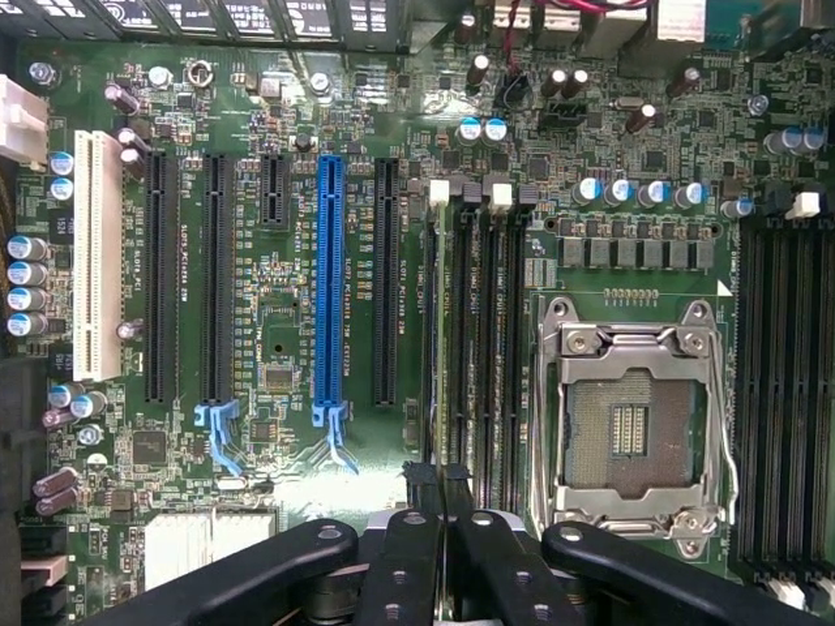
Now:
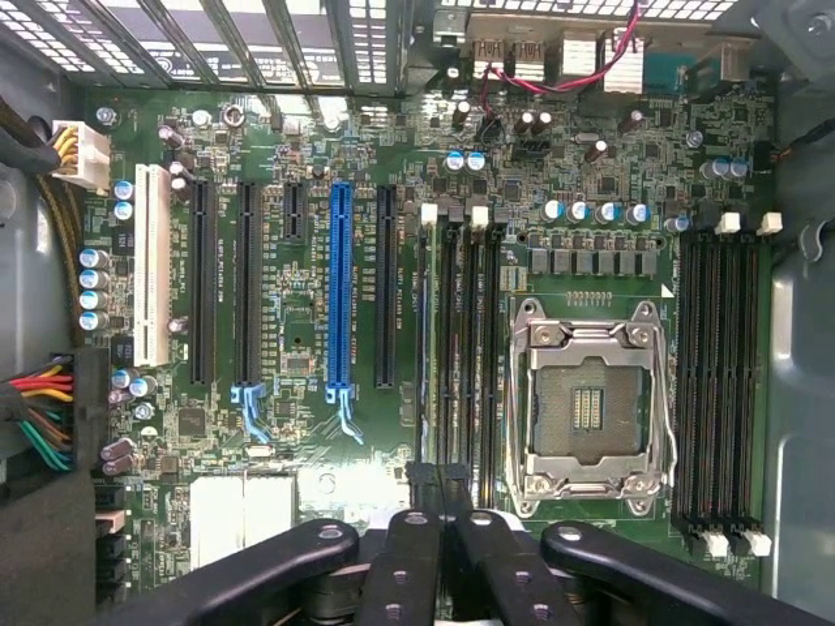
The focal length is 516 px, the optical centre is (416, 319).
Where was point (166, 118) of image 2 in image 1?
[117, 76]
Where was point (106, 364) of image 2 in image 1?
[43, 378]
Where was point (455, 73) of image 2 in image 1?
[471, 21]
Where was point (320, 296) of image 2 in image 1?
[305, 295]
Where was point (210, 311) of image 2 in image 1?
[171, 312]
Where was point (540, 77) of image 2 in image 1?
[576, 25]
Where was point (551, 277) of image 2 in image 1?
[585, 271]
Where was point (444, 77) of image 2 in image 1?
[456, 27]
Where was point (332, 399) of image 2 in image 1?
[319, 421]
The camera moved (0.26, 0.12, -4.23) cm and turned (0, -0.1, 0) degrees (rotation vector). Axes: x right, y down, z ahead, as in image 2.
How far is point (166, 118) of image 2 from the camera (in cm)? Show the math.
Match in image 1: (117, 76)
Lens distortion: small
With the camera's turn undone = (117, 76) rotated by (0, 0.1, 0) degrees = (118, 76)
Parallax in x = 118 − 166 = -48 px
Pixels from centre = 118 − 416 = -298 px
Depth = (focal length × move right − pixels from centre × move ahead) ÷ parallax = (516 × 0.26 − (-298) × (-4.23)) ÷ (-48) = (134.16 − 1260.54) ÷ (-48) = -1126.38 ÷ (-48) = 23.5 cm
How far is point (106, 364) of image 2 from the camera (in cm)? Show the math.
Match in image 1: (43, 378)
Lens distortion: small
With the camera's turn undone = (43, 378) rotated by (0, 0.1, 0) degrees = (44, 378)
Parallax in x = 44 − 106 = -62 px
Pixels from centre = 44 − 416 = -372 px
Depth = (focal length × move right − pixels from centre × move ahead) ÷ parallax = (516 × 0.26 − (-372) × (-4.23)) ÷ (-62) = (134.16 − 1573.56) ÷ (-62) = -1439.4 ÷ (-62) = 23.2 cm
